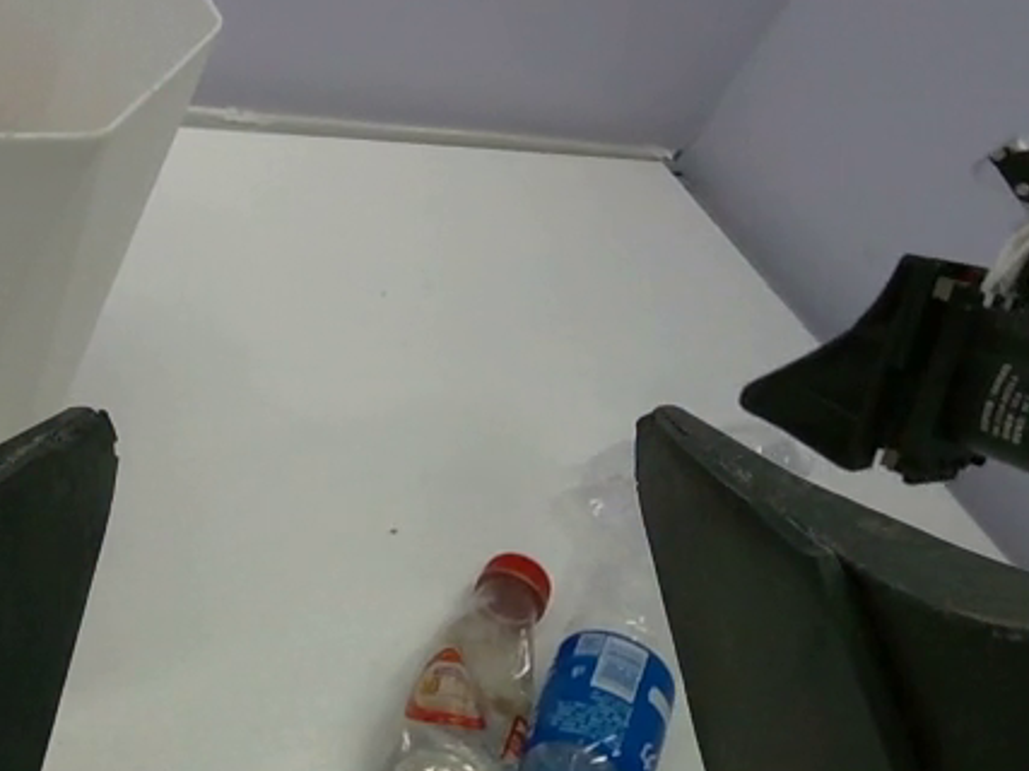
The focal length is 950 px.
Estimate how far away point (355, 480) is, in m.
0.564
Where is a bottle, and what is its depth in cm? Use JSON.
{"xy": [461, 740], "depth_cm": 42.0}
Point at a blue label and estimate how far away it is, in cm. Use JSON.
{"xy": [610, 692], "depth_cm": 45.3}
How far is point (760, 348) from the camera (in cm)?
85.1
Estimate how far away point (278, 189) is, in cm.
74.5
